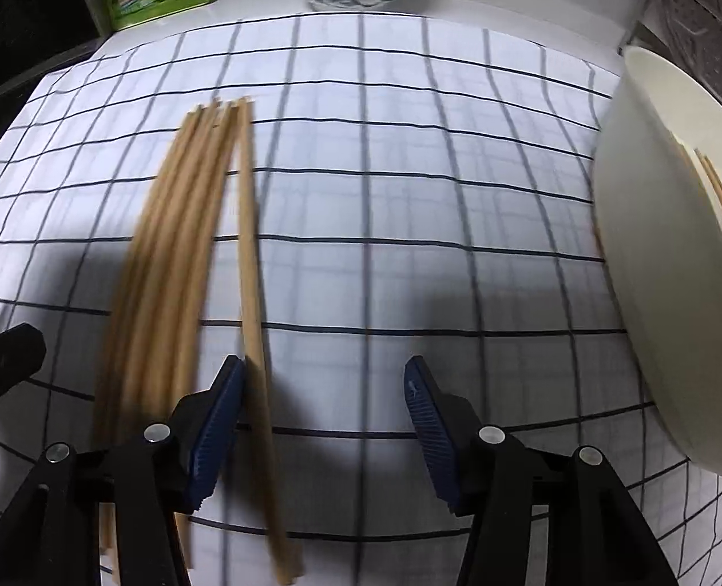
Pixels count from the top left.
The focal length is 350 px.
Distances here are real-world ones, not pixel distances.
Input: I want to know how far the spot at pixel x=437, y=32 is from the spot at pixel x=456, y=254.
Output: They're about 7.2 in apart.
Input: How far into the scene is the spot at pixel x=456, y=254, counting from the camera?
Output: Roughly 5.9 in.
Input: what is distance of the spot at pixel x=360, y=417 to the camera
Output: About 4.8 in from the camera.
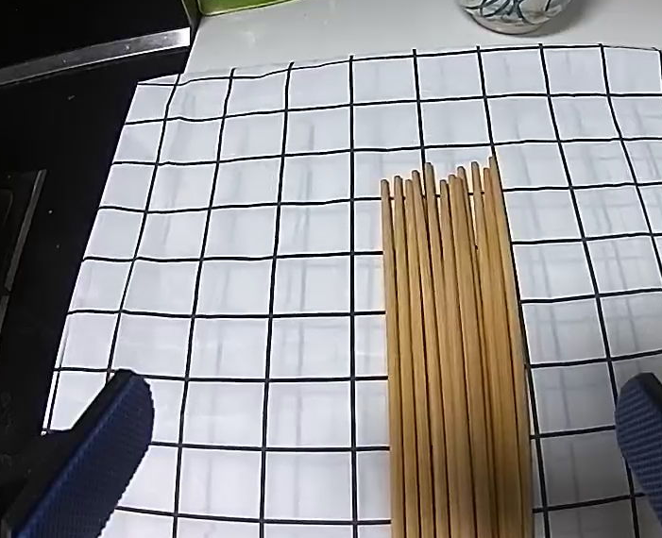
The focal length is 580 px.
Input: I want to know how far the spot at pixel x=372, y=532 is from the spot at pixel x=331, y=392.
Output: They're about 3.1 in apart.
Input: How far into the scene is the spot at pixel x=331, y=392, counting from the camera?
Output: Roughly 12.2 in.
Input: what is distance of the spot at pixel x=372, y=532 to the camera
Output: About 10.6 in from the camera.
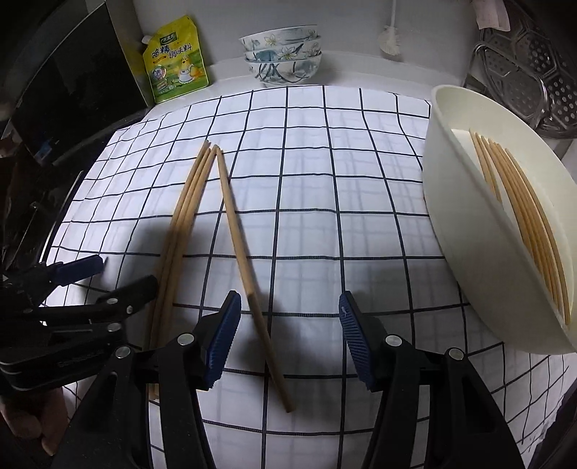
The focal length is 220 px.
Input: I want to know how far the spot at pixel x=261, y=57 is from the spot at pixel x=374, y=412.
Output: They're about 15.3 in apart.
Input: How far into the scene is the spot at pixel x=353, y=257, counting from the camera?
Output: Roughly 5.9 in.
Input: what is distance of the spot at pixel x=346, y=329 to the camera
Output: About 4.2 in from the camera.
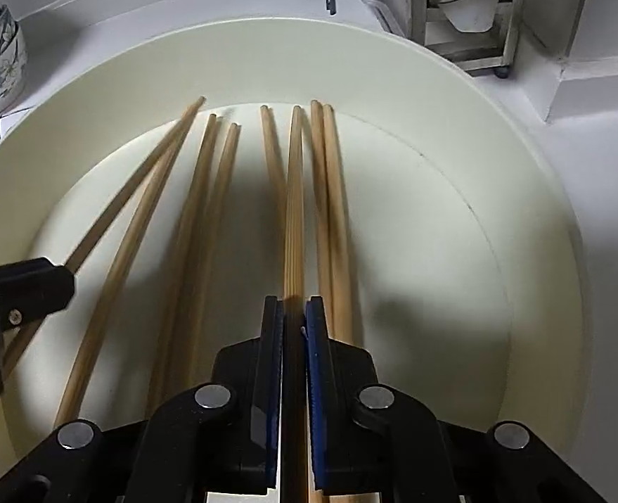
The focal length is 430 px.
Input: I want to know how far the spot at pixel x=395, y=140 is from the spot at pixel x=77, y=281.
Output: They're about 7.4 in apart.
Input: How far into the scene is the spot at pixel x=508, y=286, counting from the camera?
Output: Roughly 7.0 in.
Input: what is distance of the spot at pixel x=77, y=281 to the camera
Output: About 8.3 in from the camera.
